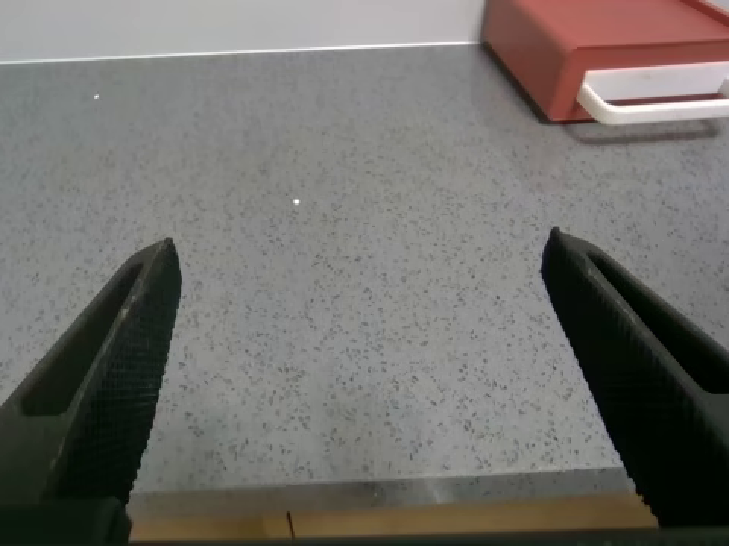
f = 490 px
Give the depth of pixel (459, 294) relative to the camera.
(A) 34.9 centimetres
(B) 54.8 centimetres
A
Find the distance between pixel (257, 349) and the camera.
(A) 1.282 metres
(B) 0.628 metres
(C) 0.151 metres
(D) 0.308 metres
D
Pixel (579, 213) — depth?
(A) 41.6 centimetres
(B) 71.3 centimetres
A
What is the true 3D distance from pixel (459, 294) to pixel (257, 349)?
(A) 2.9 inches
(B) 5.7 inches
B
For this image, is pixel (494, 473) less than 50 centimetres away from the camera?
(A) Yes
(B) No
A
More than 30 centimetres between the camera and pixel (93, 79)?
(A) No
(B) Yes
B
